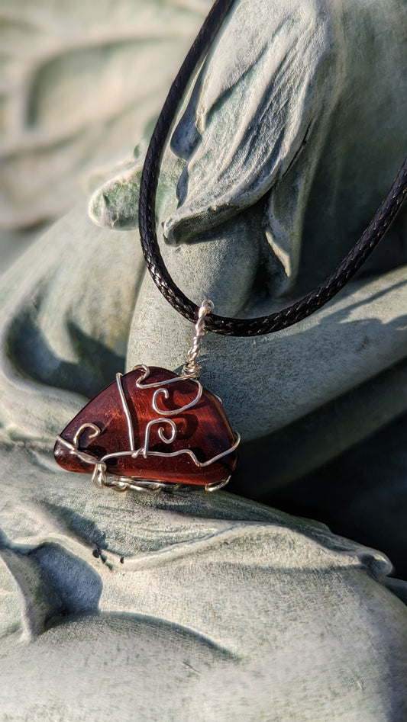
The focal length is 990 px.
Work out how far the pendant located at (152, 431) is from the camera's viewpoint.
5in

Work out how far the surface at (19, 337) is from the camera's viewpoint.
6in

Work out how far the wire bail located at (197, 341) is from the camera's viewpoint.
5in

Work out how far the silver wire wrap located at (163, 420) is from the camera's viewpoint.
5in

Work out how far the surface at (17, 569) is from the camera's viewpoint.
5in

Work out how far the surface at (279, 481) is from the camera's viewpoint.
6in

